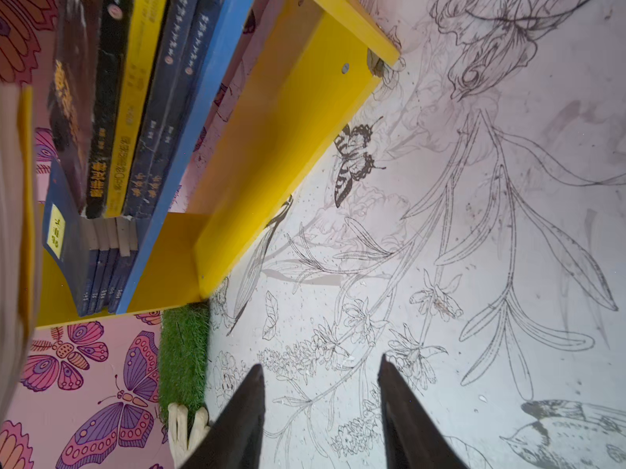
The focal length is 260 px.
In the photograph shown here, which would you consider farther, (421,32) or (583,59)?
(421,32)

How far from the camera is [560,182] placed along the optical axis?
0.499 ft

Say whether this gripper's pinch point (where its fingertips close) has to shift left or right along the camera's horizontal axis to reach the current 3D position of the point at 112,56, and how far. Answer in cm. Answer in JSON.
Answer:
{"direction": "left", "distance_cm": 11.9}

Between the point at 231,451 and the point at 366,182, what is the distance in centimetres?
22.6

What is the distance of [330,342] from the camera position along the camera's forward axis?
28.6cm

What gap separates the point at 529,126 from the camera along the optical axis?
0.163 metres

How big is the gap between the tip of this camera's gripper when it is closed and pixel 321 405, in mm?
236

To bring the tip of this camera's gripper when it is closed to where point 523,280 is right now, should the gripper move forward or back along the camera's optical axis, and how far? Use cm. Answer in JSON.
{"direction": "forward", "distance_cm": 6.9}

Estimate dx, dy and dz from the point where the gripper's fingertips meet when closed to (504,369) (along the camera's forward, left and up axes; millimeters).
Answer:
(76, -124, -34)

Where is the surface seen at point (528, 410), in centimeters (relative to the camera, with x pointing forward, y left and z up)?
(16.2, -13.4, -10.2)

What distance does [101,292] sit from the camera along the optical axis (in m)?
0.379

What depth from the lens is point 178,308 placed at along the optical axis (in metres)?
0.504

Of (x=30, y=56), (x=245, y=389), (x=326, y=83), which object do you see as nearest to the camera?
(x=245, y=389)

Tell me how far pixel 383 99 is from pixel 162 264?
47.8 cm

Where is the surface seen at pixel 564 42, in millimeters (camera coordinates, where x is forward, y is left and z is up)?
(151, -150, 108)

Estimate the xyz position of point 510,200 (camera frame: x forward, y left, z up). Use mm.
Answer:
(170, -130, 21)

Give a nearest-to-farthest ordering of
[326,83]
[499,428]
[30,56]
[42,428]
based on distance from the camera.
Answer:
[499,428] < [326,83] < [30,56] < [42,428]

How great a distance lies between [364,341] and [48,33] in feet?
1.895

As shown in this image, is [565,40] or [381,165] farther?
[381,165]

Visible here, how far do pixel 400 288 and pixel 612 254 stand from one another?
0.128 meters

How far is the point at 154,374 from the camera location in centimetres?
76.3

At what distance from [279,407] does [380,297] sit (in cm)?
21.9

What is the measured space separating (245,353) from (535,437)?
357 mm

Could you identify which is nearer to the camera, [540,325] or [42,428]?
[540,325]

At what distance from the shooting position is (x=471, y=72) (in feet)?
0.616

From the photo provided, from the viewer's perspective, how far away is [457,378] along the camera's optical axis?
0.632ft

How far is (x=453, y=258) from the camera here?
0.195 metres
